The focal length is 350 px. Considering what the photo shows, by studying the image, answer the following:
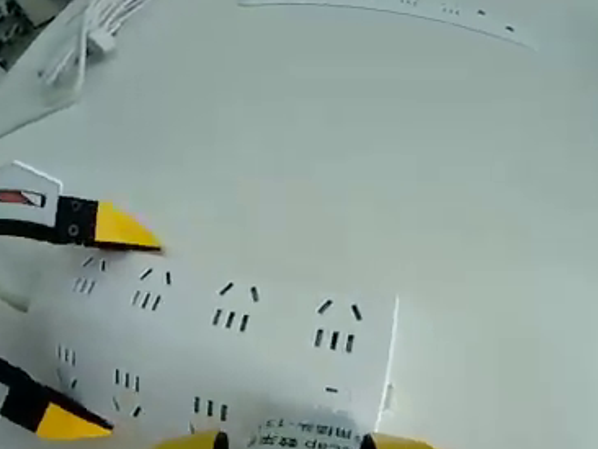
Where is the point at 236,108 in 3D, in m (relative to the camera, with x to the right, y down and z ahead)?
(-0.052, -0.100, 0.280)

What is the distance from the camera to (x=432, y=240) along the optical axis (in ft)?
0.678

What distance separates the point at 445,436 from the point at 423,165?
0.177 metres

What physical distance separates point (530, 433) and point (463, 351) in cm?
7.2

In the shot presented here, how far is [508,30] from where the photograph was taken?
1.021ft

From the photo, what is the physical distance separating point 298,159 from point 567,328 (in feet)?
0.722

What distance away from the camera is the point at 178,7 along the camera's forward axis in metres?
0.393

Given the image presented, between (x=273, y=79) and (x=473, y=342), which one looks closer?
(x=473, y=342)

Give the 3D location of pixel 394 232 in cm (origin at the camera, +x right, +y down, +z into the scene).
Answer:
(6.0, 0.4, 21.2)

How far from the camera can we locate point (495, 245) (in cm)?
19.9

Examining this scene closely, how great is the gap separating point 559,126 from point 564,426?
0.819 feet

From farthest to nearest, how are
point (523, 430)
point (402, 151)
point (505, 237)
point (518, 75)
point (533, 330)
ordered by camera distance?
1. point (518, 75)
2. point (402, 151)
3. point (505, 237)
4. point (533, 330)
5. point (523, 430)

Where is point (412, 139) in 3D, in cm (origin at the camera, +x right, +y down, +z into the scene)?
(8.3, -6.6, 24.3)

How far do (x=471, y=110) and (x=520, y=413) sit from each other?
231mm

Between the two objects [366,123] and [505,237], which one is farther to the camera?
[366,123]

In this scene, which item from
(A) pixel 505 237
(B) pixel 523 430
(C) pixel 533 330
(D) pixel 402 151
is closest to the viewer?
(B) pixel 523 430

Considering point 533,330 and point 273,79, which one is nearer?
point 533,330

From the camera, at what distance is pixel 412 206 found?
219 millimetres

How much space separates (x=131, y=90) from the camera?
322mm

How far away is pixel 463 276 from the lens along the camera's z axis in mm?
194

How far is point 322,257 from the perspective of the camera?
210 millimetres

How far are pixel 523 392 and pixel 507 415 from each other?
1.8cm

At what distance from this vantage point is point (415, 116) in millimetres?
252
